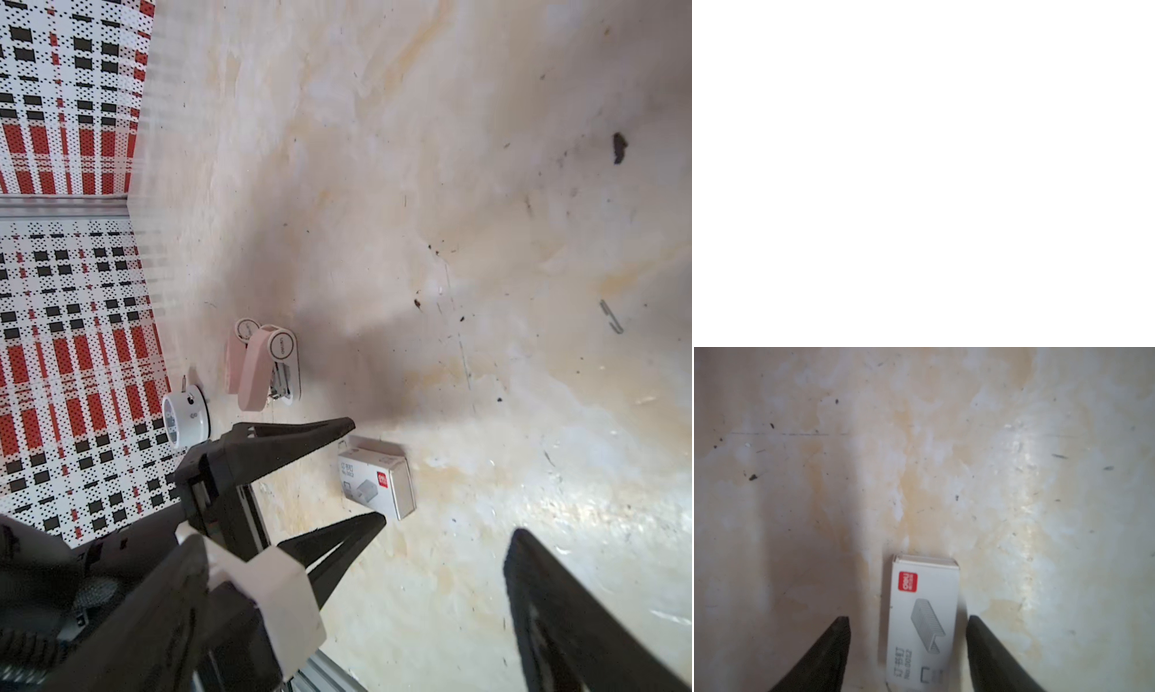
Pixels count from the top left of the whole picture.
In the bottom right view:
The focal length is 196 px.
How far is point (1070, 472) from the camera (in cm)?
9.2
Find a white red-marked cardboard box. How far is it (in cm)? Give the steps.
Pixel: (923, 609)
Edges: (888, 621), (954, 626)
Apparent span = sqrt((954 - 888)**2 + (626 - 621)**2) = 66 px
Actual span ~ 2.9 cm
Depth = focal length * actual span / apparent span = 196 * 2.9 / 66 = 8.6 cm
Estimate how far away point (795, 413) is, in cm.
10.4
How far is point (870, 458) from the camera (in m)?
0.101
